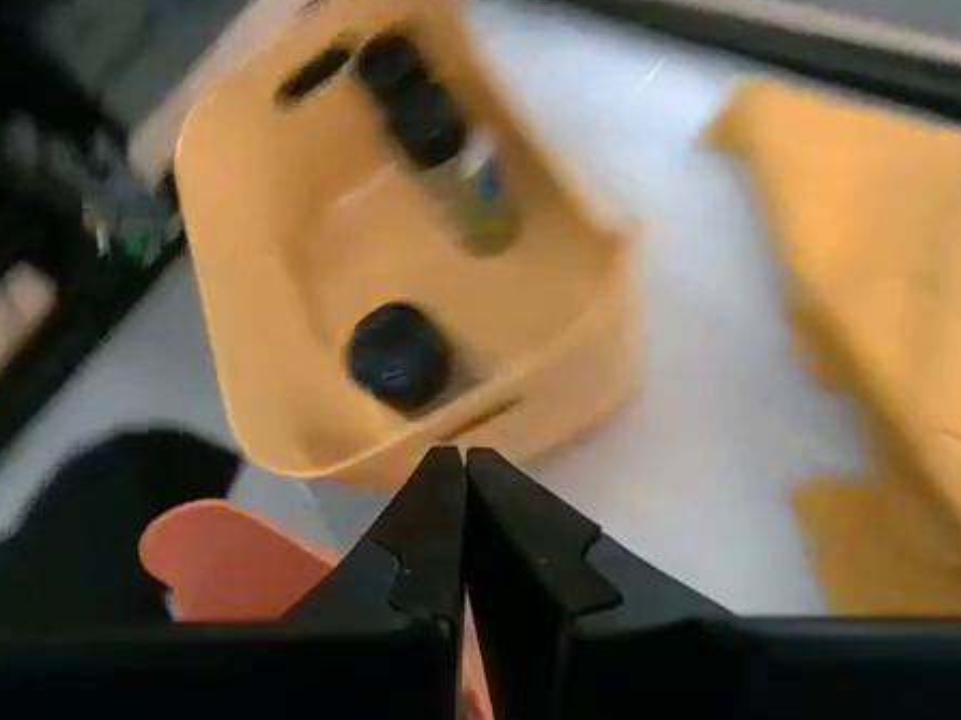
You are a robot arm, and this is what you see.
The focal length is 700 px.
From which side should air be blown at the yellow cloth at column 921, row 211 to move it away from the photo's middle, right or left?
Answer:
left
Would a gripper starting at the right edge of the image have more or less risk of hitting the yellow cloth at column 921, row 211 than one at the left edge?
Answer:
more
